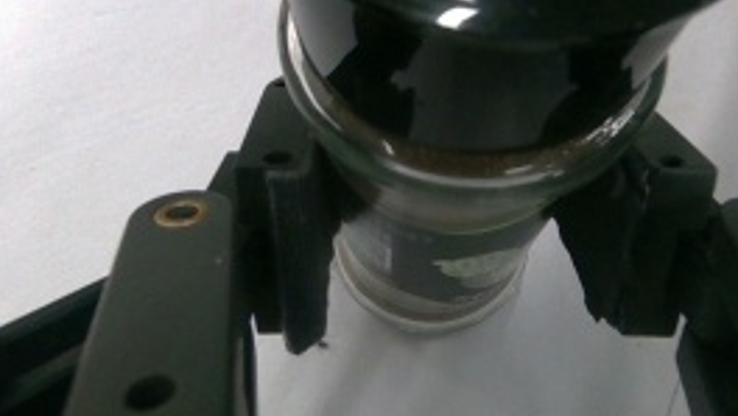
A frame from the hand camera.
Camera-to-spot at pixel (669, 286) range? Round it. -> 6 cm
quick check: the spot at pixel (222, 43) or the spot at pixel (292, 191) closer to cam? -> the spot at pixel (292, 191)
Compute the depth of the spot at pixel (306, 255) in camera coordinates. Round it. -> 7 cm
